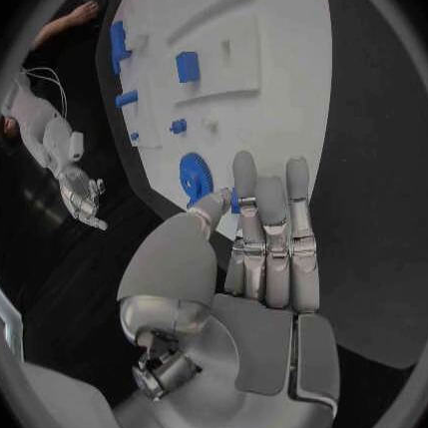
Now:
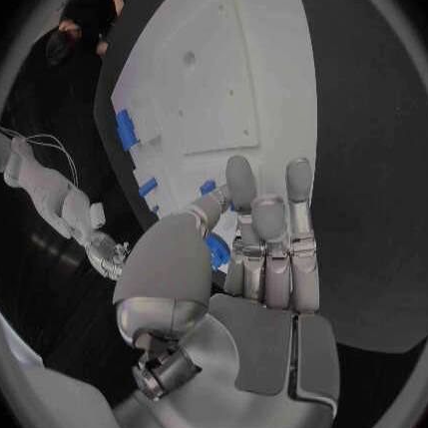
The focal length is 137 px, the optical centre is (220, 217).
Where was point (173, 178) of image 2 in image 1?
[155, 88]
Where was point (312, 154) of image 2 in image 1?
[324, 13]
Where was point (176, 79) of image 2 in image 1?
out of view
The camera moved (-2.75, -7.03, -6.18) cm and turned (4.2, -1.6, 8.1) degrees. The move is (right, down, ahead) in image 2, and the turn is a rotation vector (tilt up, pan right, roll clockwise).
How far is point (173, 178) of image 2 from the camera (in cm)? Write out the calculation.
Match in image 1: (155, 88)
Lens distortion: too large to triangulate
Estimated depth ≈ 23.0 cm
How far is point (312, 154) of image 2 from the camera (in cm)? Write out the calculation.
Match in image 1: (324, 13)
Lens distortion: too large to triangulate
Estimated depth ≈ 10.1 cm
